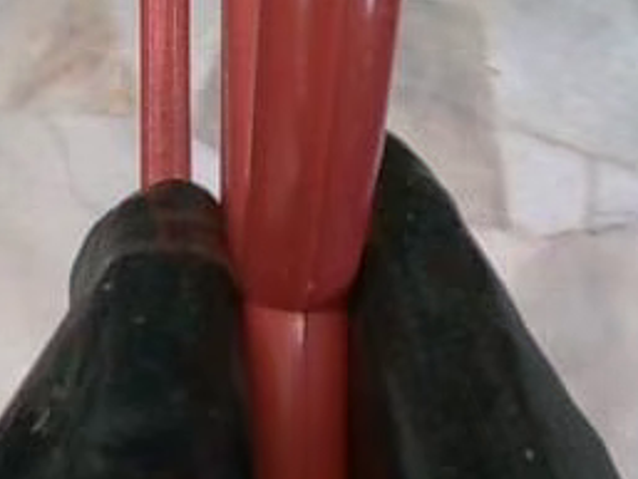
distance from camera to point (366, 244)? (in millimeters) Maybe 73 millimeters.
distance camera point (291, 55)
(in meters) That's 0.063 meters.
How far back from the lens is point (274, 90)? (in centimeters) The depth is 6.4 centimeters.
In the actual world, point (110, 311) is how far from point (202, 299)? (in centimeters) The distance is about 0.6 centimeters.
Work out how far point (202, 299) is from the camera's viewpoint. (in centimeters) It's 6.7 centimeters away.
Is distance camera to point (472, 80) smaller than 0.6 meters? nope
